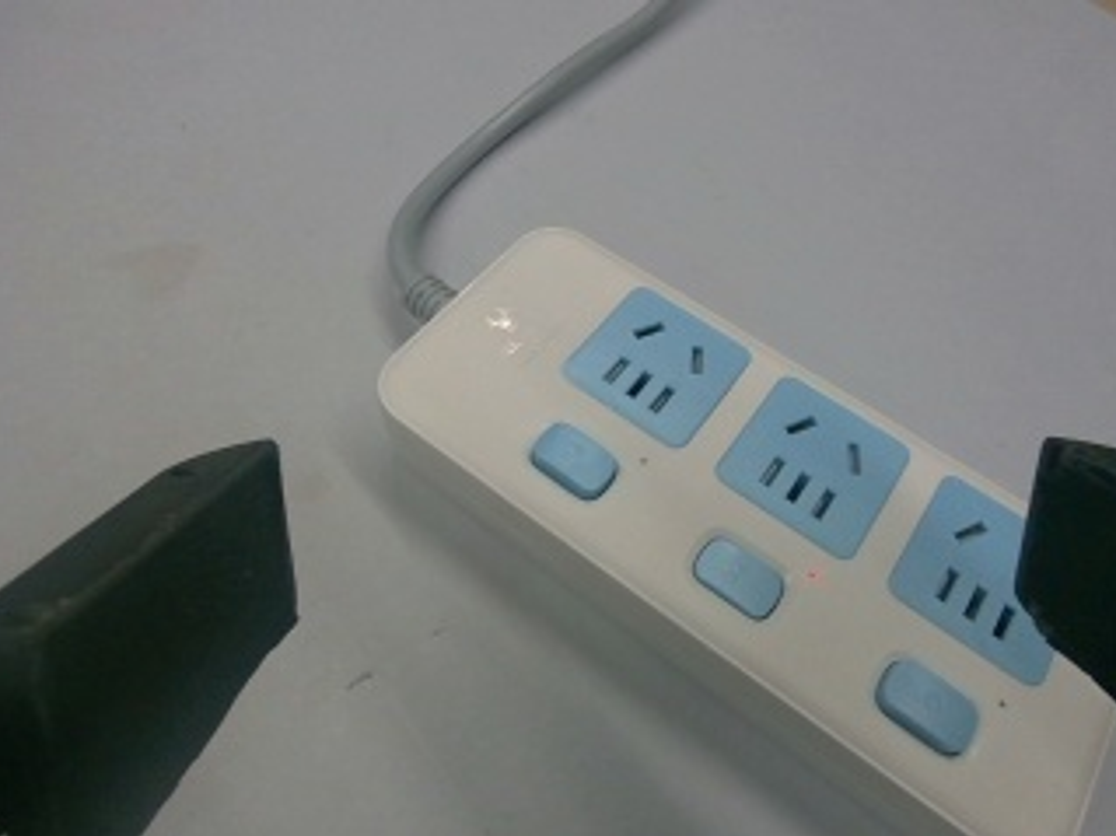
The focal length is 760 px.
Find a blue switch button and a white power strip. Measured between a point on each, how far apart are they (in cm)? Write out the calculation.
Blue switch button: at (918, 701), depth ≈ 14.3 cm
White power strip: at (795, 547), depth ≈ 15.8 cm
Offset across the image ≈ 3.3 cm
Depth offset = 15.8 - 14.3 = 1.5 cm
Straight-line distance = √(offset across the image² + depth offset²) = √(3.3² + 1.5²) = 3.6 cm
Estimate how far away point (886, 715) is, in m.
0.143
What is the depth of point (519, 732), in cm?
16.5
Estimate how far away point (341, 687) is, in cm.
16.7
